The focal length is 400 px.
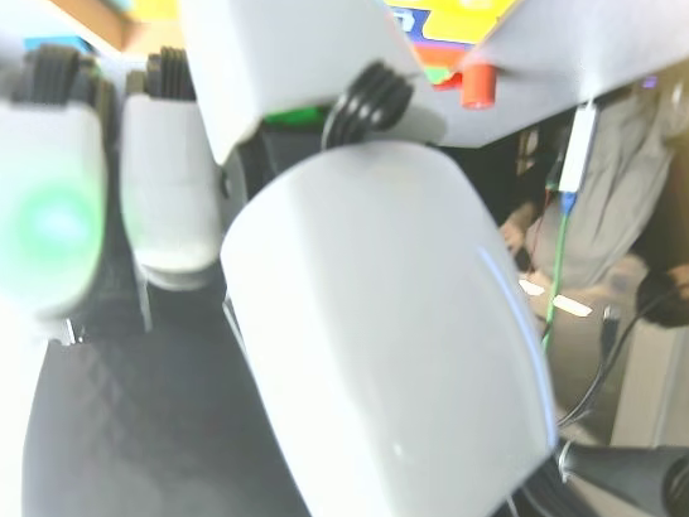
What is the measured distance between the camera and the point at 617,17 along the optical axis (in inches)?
10.24

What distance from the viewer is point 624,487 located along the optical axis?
428 mm

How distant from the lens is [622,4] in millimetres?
244

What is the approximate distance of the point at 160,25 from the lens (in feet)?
0.98

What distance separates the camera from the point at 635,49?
11.99 inches
